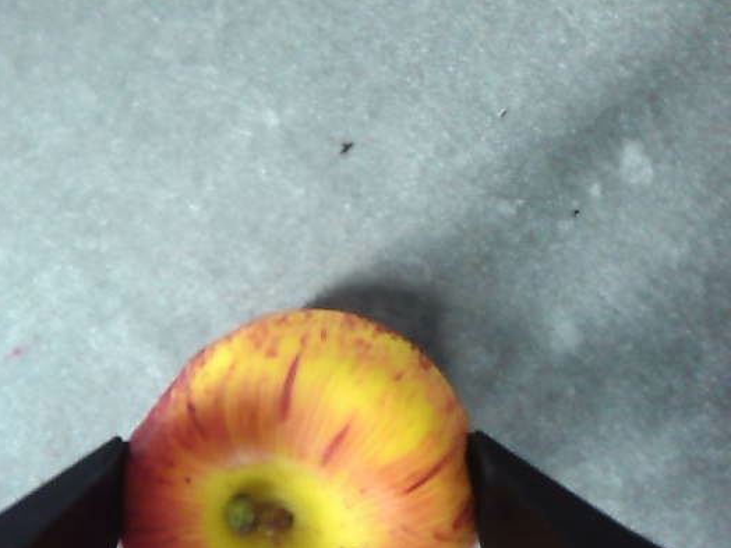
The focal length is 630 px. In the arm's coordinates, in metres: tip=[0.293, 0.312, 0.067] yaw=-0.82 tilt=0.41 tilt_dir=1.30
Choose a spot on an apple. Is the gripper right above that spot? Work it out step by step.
Apple: at (299, 506)
Going straight down, the gripper lands at: (300, 457)
Error right in the image ≈ 0.004 m
Error up in the image ≈ -0.002 m
Image right, in the arm's axes = (cos(yaw), sin(yaw)) = (cos(-0.82), sin(-0.82)) = (0.682, -0.731)
Image up, in the arm's axes = (-sin(yaw), cos(yaw)) = (0.731, 0.682)
Move = error right × image right + error up × image up = 0.004 × (0.682, -0.731) + (-0.002) × (0.731, 0.682) = (0.001, -0.004) m
Target = tip + move = (0.293, 0.312) + (0.001, -0.004) = (0.294, 0.308) m
Length of the move = √(0.001² + (-0.004)²) = 0.004 m
Lined up (within 0.02 m)? 0.004 < 0.02, so yes
